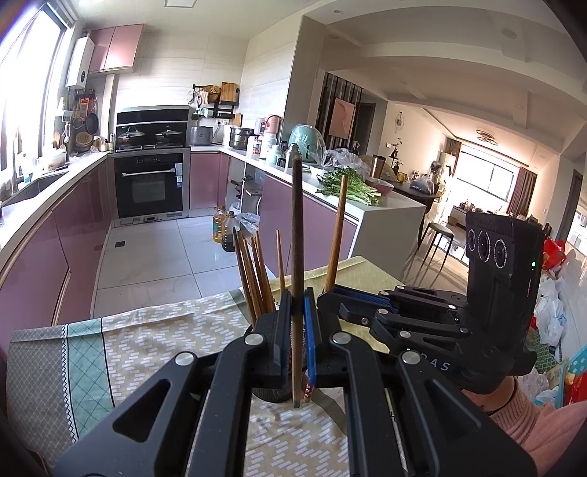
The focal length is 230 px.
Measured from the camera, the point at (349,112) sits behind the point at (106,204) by 187 cm.
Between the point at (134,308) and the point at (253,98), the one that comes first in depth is the point at (134,308).
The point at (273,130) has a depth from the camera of 176 cm.
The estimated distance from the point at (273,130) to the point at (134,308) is 172 cm.
